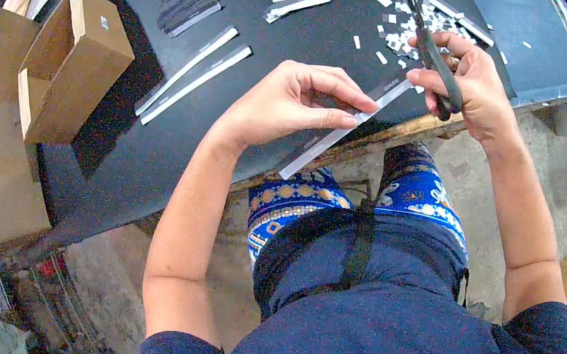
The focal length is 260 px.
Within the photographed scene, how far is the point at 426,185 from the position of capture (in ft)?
1.385

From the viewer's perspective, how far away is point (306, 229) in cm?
39.8

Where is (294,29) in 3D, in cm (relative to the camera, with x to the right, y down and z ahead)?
(1.0, -20.6, 31.9)

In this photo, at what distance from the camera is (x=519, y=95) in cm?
25.9

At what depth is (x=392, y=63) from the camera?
0.988 ft

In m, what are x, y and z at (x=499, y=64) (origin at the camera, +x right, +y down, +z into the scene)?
(0.316, -0.177, 0.261)

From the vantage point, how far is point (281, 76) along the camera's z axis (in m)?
0.212

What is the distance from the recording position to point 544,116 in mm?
836

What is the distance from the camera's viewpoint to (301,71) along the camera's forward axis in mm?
213

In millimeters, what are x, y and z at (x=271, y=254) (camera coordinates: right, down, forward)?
(-20, 123, 400)

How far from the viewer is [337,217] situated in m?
0.395

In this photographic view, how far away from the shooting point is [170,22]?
34.9 cm
